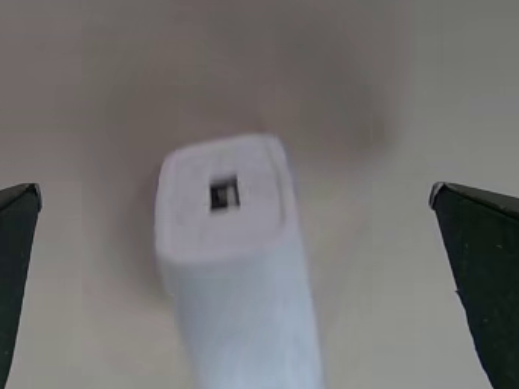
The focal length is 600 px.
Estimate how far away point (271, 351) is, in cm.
10.3
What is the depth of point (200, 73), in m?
0.113
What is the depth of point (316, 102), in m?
0.115
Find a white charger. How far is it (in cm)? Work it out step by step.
Position in the image: (238, 309)
Edges: (175, 314), (311, 289)
Size in pixels = √((311 - 175)² + (314 - 289)²) = 138 px
Actual size ≈ 2.3 cm
Depth = focal length × actual size / size in pixels = 600 × 2.3 / 138 = 10.0 cm
